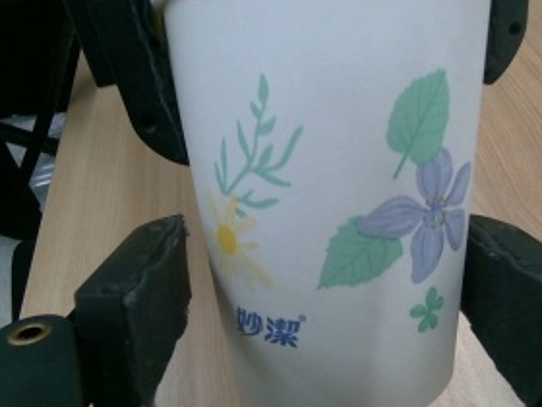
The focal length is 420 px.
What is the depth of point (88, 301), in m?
0.065
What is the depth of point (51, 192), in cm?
28.4
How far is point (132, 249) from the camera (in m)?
0.082
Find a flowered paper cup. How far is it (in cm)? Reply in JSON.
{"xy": [330, 74], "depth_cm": 5.9}
